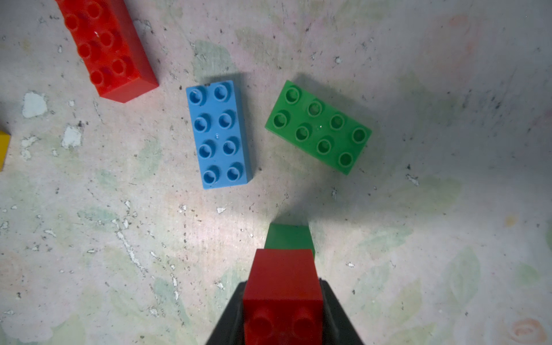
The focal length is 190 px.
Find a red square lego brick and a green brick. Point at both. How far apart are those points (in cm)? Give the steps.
Red square lego brick: pixel (282, 293), depth ≈ 7.4 cm
Green brick: pixel (305, 121), depth ≈ 12.9 cm
Offset in the image plane ≈ 7.8 cm
Depth offset = 12.9 − 7.4 = 5.5 cm
Total distance = √(offset in the image plane² + depth offset²) = √(7.8² + 5.5²) = 9.5 cm
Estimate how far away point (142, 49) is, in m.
0.141
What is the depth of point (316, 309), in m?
0.072
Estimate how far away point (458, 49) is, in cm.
13.4
